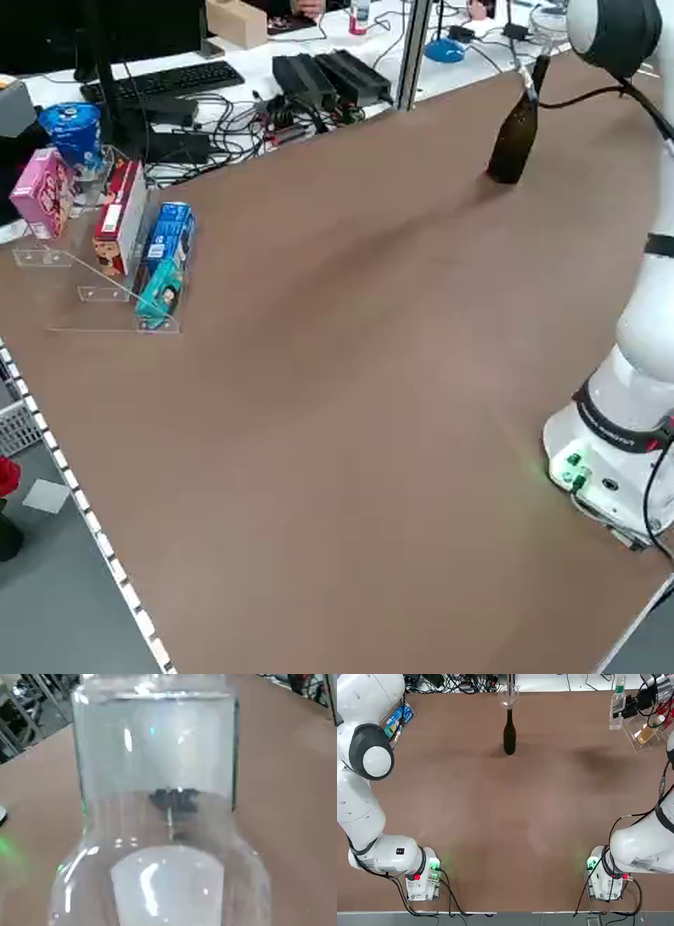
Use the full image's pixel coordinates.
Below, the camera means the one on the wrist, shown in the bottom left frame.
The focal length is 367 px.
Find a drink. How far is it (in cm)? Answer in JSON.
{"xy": [166, 898], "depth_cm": 10.0}
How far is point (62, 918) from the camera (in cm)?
10.8
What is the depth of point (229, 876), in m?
0.106
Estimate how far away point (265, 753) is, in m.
0.806
